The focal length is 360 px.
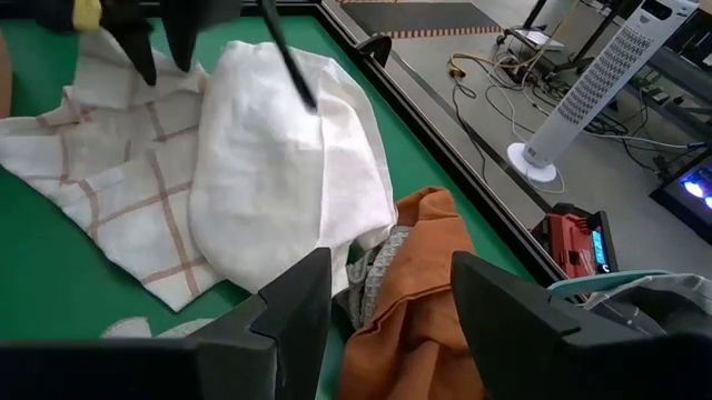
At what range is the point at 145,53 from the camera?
0.299 m

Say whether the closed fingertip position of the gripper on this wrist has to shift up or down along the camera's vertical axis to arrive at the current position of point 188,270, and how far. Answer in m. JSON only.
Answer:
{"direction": "down", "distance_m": 0.036}

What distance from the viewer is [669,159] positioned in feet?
8.438

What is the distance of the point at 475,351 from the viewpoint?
0.296 feet

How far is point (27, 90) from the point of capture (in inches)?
14.57

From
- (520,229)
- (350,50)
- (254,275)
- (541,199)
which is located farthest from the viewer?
(541,199)

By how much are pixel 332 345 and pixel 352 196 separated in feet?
0.397

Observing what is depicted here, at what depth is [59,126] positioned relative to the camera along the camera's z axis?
0.337 metres

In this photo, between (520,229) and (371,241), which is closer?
(371,241)

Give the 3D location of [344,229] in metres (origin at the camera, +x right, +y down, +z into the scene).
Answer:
(-0.012, 0.020, 0.265)

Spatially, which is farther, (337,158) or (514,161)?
(514,161)

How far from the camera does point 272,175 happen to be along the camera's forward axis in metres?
0.295

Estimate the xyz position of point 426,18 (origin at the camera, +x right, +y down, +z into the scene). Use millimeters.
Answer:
(560, -1565, 3051)

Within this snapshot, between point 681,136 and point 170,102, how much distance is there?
3523 millimetres

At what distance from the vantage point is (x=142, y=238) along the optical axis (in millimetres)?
280

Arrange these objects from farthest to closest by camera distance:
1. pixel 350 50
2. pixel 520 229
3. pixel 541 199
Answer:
pixel 541 199 → pixel 350 50 → pixel 520 229

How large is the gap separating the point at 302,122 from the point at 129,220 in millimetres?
160

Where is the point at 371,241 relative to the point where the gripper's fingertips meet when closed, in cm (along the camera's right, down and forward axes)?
(-0.3, 1.1, 16.2)

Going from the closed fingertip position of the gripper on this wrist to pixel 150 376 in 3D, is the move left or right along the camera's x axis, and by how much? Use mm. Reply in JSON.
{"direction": "left", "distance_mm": 31}

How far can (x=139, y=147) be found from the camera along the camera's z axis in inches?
12.05

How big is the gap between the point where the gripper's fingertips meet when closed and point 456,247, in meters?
0.172

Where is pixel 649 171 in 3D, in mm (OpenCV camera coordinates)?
(1984, -209, 2454)

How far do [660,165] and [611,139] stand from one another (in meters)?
0.367

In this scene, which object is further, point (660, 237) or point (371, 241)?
point (660, 237)

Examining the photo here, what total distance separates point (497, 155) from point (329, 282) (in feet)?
7.039

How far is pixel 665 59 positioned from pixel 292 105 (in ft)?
9.747

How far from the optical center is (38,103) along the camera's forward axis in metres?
0.363
